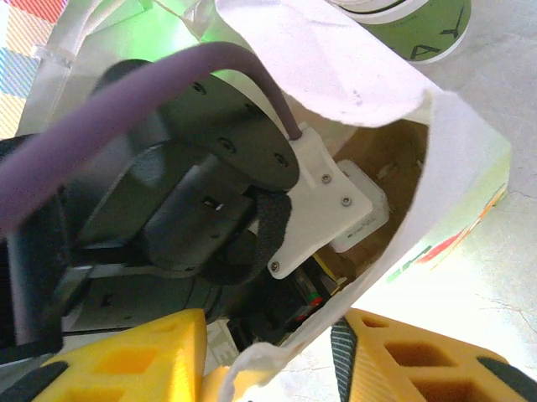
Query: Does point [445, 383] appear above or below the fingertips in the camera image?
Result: below
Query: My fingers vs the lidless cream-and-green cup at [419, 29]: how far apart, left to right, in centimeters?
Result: 10.6 to the right
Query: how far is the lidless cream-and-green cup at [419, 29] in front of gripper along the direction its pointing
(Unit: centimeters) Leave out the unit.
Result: 19.1
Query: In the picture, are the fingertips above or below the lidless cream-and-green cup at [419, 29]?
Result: below
